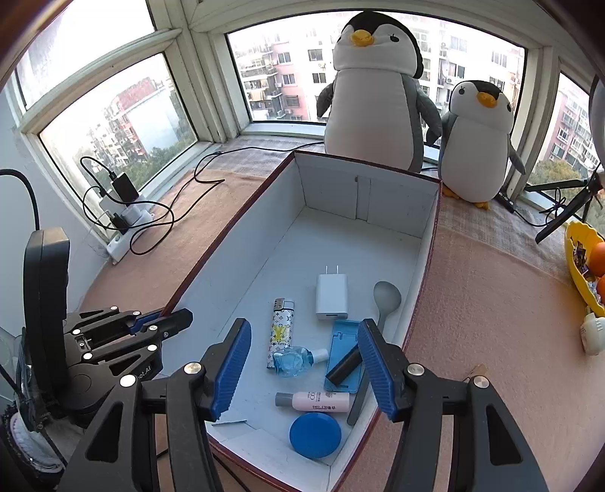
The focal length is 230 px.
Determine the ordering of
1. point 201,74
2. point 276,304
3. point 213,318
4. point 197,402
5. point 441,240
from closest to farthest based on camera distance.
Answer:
point 197,402
point 213,318
point 276,304
point 441,240
point 201,74

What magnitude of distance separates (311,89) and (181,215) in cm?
40.0

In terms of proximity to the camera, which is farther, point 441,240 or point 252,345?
point 441,240

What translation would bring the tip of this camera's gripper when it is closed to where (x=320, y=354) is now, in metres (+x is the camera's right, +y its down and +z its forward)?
(0.016, 0.055, 0.095)

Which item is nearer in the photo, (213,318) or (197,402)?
(197,402)

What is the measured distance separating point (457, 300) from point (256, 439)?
269 millimetres

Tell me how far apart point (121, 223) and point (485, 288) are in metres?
0.629

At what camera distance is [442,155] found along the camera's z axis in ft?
1.015

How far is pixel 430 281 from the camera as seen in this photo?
0.262 meters

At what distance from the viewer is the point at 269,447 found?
154 millimetres

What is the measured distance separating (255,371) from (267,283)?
110 millimetres

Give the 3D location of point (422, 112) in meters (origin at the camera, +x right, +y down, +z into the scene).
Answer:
(0.184, -0.232, 0.271)

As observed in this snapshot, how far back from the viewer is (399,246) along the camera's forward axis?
295 millimetres

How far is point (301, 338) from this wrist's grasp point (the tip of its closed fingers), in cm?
12.8

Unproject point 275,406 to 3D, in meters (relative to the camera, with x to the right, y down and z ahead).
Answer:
(-0.029, 0.149, 0.209)

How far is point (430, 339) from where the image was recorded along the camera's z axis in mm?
223

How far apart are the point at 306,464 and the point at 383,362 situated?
6.15 inches

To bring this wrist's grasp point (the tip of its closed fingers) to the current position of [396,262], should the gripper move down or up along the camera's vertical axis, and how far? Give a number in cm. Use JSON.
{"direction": "up", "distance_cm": 3.8}

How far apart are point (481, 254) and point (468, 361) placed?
0.161m

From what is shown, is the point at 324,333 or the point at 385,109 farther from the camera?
the point at 385,109

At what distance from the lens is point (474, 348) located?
204 mm

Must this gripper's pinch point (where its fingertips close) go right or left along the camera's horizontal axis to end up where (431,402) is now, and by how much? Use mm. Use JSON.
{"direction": "right", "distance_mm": 39}

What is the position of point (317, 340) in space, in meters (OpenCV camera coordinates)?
(0.015, 0.084, 0.244)

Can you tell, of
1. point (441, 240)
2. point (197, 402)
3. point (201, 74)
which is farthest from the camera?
point (201, 74)

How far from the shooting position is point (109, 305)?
31.3 cm

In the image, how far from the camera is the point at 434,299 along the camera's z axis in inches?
9.77

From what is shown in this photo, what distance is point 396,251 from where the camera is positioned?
29.2cm
